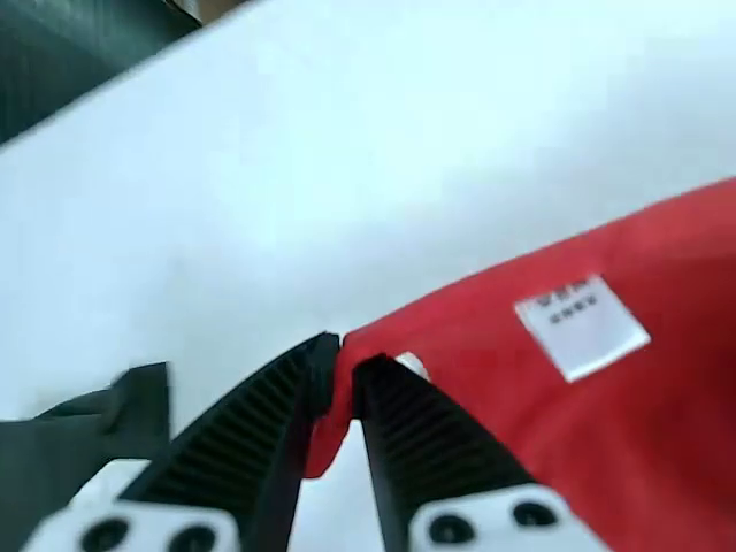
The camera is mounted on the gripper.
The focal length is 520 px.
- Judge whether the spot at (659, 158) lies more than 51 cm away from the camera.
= No
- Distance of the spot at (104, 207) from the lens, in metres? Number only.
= 0.368
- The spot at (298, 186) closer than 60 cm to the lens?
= Yes
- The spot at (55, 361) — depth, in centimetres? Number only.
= 35.6
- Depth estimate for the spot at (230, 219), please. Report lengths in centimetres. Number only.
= 32.6
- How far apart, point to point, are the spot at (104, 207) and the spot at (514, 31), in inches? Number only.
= 11.5
